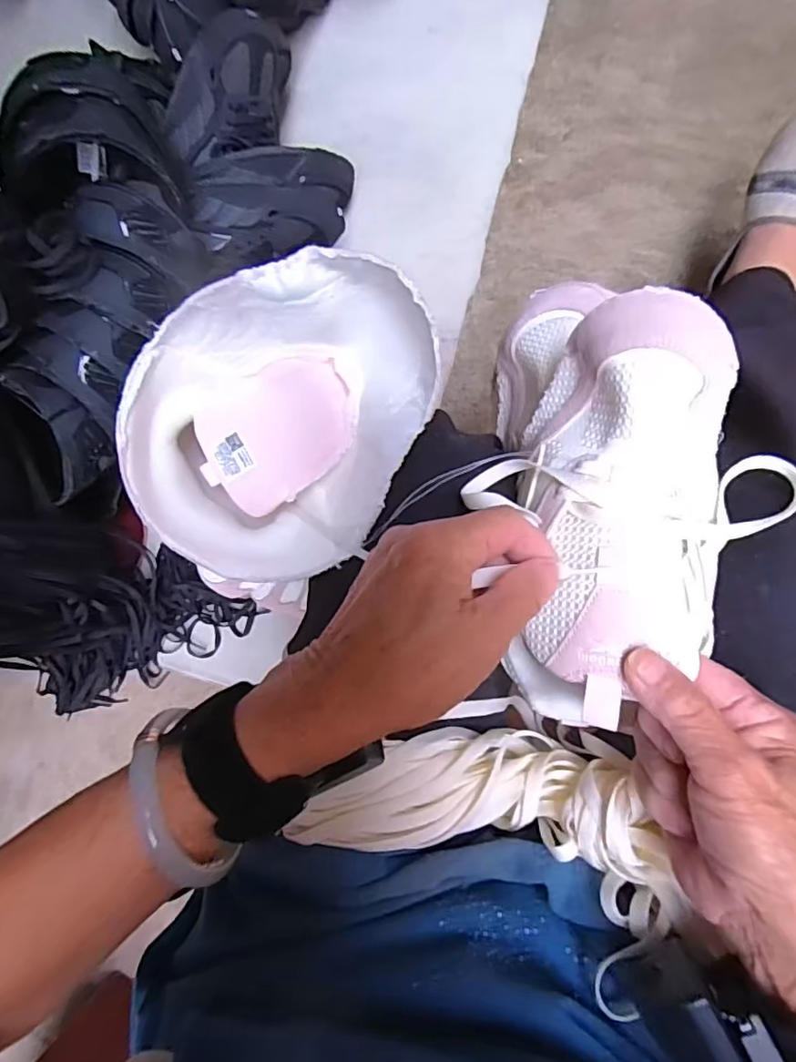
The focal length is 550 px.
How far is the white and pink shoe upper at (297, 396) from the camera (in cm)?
31.1
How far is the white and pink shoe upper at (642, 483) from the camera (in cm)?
27.2
